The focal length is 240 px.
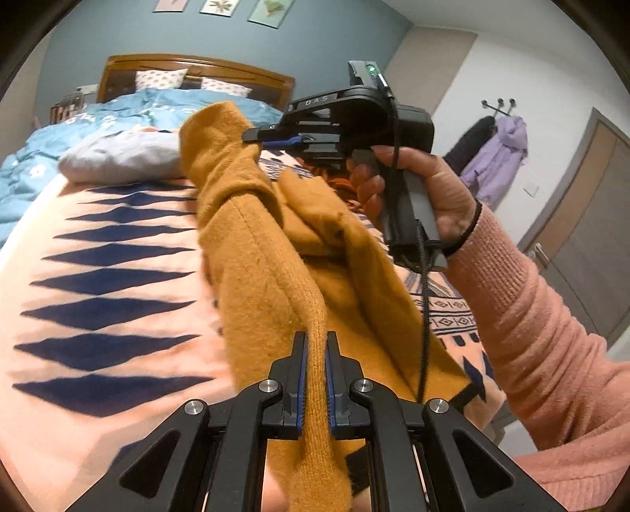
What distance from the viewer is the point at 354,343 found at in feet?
0.78

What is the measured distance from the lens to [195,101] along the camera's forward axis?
114.0cm

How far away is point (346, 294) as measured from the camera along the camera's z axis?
281 millimetres

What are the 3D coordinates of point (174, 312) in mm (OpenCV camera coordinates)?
(-123, 32, 184)

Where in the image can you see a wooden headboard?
(197,69)

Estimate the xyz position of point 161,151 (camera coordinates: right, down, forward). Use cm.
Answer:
(-24.0, -19.3, 28.4)

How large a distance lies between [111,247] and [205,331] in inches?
6.16

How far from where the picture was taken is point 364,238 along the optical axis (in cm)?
27.1

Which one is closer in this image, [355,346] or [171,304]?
[171,304]

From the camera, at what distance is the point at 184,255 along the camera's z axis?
238 mm

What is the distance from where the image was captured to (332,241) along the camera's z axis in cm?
29.3

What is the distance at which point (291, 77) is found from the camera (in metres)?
1.71

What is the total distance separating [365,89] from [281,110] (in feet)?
7.57

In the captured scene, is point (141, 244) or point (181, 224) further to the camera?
point (181, 224)

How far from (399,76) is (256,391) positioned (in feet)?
9.18

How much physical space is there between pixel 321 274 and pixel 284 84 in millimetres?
2304

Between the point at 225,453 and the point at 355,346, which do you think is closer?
the point at 225,453

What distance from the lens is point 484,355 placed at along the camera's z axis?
1.136 feet
